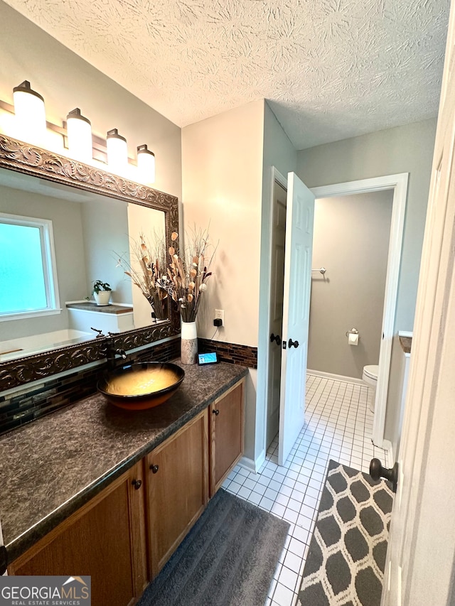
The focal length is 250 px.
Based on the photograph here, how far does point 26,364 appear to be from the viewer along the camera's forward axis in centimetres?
110

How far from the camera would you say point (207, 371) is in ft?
5.54

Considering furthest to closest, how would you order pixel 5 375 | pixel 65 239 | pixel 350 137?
pixel 350 137 > pixel 65 239 > pixel 5 375

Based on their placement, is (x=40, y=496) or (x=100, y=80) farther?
(x=100, y=80)

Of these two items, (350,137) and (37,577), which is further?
(350,137)

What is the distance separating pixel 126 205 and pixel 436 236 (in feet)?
4.98

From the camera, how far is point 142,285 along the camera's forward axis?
1669 millimetres

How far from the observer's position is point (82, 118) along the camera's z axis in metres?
1.16

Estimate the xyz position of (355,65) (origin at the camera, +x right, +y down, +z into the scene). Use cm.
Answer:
(64, -119, 128)

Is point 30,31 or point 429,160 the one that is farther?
point 429,160

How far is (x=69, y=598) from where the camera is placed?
787 mm

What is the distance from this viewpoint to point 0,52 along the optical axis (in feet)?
3.24

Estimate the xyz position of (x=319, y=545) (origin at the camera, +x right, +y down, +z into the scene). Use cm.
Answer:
(50, 132, 138)

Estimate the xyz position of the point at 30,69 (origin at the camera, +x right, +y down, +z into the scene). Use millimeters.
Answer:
(-833, -988, 1079)

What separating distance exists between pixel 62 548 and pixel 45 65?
185 centimetres

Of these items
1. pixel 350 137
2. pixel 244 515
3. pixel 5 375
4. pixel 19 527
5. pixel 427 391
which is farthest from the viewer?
pixel 350 137

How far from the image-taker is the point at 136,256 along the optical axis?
1625 millimetres

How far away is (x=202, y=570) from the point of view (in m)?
1.27

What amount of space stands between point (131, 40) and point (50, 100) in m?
0.46

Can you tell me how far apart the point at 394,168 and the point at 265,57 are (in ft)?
4.22

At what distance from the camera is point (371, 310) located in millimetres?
3057

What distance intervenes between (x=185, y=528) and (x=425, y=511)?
133 cm

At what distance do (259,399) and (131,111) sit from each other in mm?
2032
